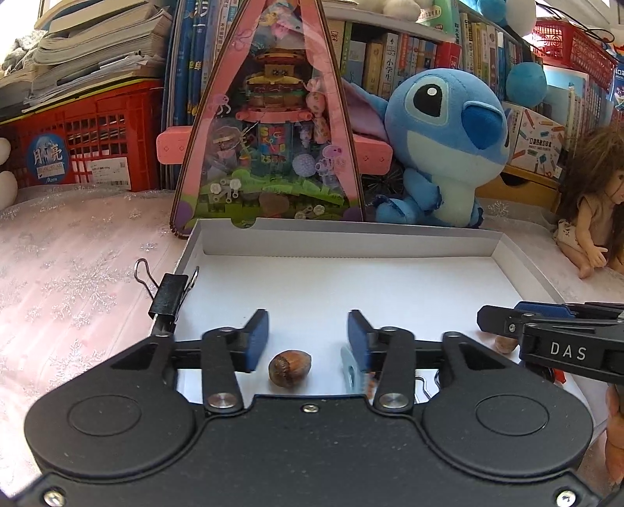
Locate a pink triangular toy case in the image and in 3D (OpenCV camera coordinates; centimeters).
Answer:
(270, 117), at (-3.4, -10.8, 22.7)

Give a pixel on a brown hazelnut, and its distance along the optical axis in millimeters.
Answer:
(289, 367), 139 millimeters

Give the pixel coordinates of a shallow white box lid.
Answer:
[343,238]

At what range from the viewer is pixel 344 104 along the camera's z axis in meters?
0.211

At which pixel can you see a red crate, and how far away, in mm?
(86, 136), 271 mm

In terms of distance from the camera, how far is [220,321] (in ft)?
0.576

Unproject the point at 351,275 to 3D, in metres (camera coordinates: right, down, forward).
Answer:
(0.033, 0.024, 0.230)

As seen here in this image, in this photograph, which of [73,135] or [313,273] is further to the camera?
[73,135]

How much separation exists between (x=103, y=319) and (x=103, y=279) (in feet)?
0.145

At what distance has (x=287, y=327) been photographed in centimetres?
18.1

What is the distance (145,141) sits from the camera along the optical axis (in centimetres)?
28.8

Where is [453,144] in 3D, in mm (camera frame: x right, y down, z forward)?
(129, -91, 228)

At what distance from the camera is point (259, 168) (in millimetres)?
246

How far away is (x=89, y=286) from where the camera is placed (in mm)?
179

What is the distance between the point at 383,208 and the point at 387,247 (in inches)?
1.44

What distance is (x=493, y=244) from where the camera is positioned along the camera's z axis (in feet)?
0.871

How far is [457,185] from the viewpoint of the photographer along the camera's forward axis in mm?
256

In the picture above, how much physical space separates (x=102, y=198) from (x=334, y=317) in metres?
0.307

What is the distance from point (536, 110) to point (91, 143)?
27.40 inches

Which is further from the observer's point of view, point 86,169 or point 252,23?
point 86,169

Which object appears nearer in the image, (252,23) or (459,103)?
(252,23)

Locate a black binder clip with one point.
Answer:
(167, 296)
